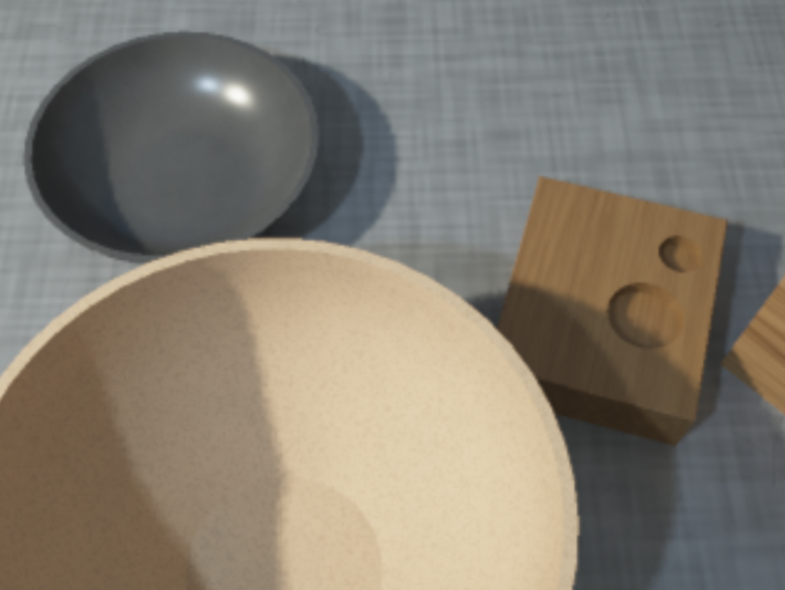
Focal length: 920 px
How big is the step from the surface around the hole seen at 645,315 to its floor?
7 millimeters

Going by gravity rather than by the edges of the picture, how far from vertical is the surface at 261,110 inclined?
50°

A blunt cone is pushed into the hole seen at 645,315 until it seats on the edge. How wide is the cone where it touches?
28 millimeters

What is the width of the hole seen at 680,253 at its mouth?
16 millimeters

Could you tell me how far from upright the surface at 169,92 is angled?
53°

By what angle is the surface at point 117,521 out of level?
39°

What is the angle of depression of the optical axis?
59°

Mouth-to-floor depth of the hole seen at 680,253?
6 millimeters

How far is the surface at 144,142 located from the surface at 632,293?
213 millimeters

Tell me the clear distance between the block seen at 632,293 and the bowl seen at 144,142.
85 millimeters

